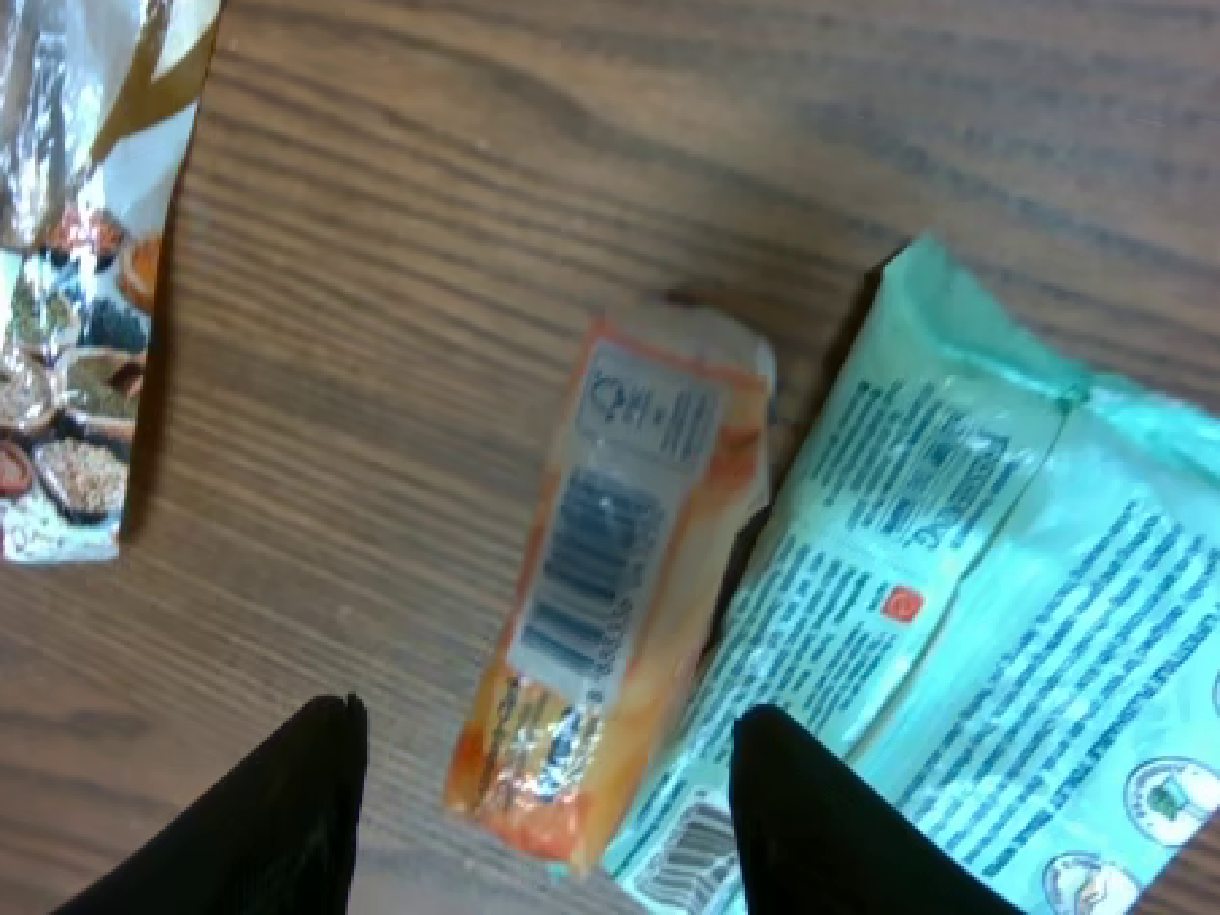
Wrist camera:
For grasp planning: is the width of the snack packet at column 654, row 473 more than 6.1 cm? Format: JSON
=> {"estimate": false}
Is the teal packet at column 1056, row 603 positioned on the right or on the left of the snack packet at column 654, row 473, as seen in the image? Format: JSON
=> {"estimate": "right"}
